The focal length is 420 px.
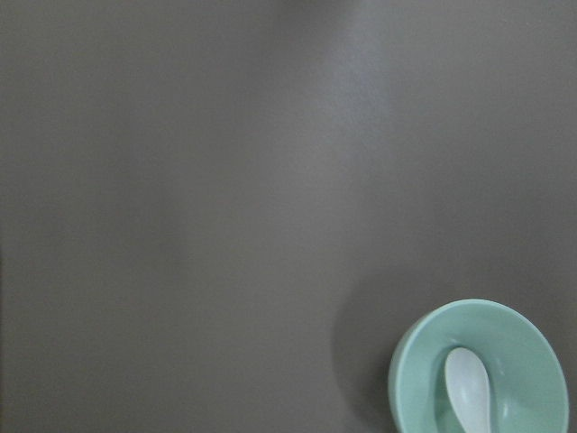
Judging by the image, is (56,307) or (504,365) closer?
(56,307)

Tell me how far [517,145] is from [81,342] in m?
0.421

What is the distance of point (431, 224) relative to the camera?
0.375 m

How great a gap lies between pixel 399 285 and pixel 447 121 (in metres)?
0.166

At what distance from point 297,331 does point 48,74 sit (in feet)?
0.966

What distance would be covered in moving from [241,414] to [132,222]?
17.0 centimetres

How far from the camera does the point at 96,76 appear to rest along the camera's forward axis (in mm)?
353

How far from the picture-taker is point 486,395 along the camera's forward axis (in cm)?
33.7

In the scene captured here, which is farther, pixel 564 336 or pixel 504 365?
pixel 564 336

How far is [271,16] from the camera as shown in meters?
0.393

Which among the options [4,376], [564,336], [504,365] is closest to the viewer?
[4,376]

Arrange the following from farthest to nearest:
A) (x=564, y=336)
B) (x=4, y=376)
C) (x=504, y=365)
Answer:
(x=564, y=336), (x=504, y=365), (x=4, y=376)

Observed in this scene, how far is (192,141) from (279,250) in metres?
0.118

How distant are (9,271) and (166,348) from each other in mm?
129

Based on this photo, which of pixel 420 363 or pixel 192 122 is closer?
pixel 420 363

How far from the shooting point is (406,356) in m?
0.289

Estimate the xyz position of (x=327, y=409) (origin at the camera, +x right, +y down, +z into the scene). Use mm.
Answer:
(30, 148, 326)

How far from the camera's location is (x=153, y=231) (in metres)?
0.333

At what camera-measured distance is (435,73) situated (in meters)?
0.410

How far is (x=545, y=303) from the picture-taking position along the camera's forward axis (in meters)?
0.377

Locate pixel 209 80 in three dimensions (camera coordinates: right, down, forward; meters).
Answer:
(-0.070, -0.122, 0.369)

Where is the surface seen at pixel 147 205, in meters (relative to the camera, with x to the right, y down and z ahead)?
(-0.114, -0.011, 0.337)

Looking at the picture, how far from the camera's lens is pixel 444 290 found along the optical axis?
36.3 centimetres
